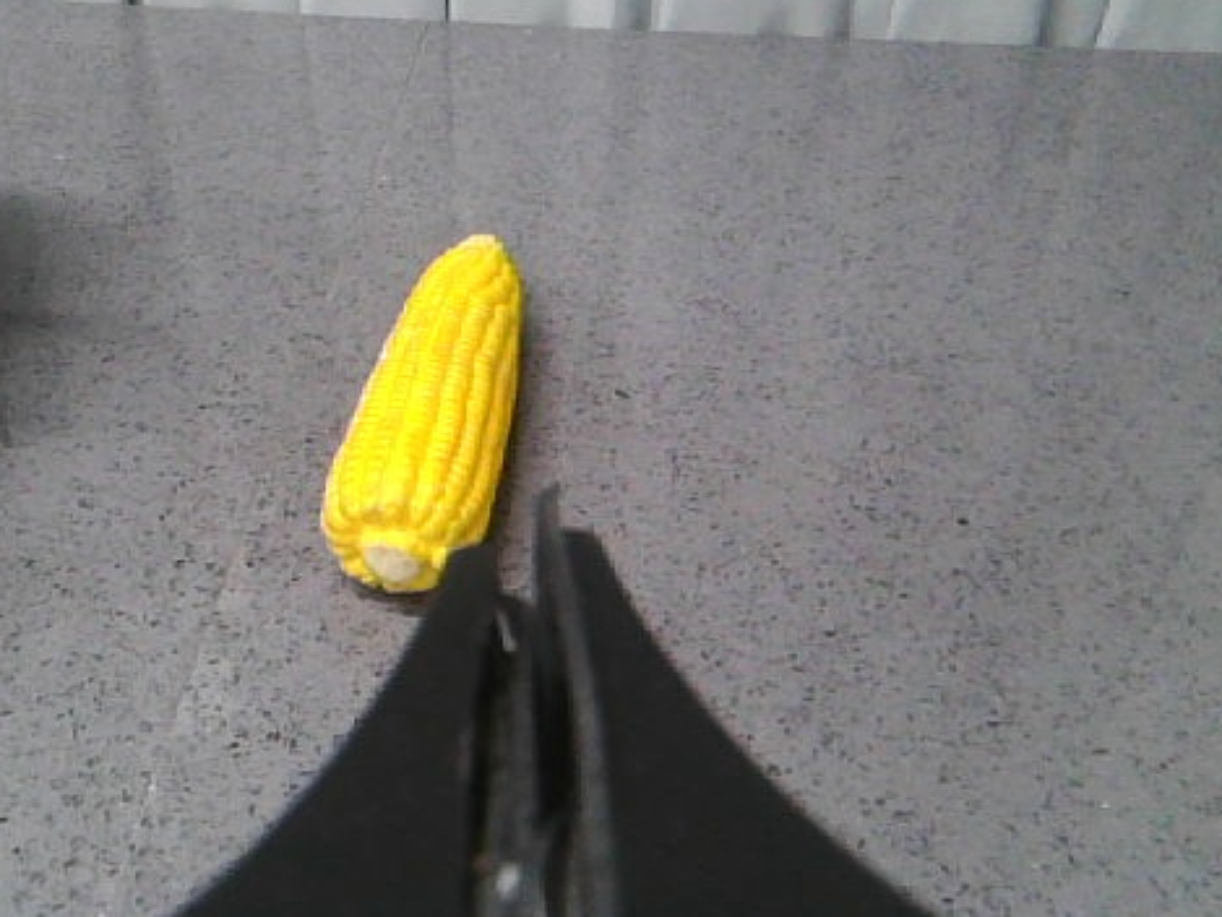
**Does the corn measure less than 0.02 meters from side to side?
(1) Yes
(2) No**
(2)

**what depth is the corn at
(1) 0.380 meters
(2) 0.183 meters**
(1)

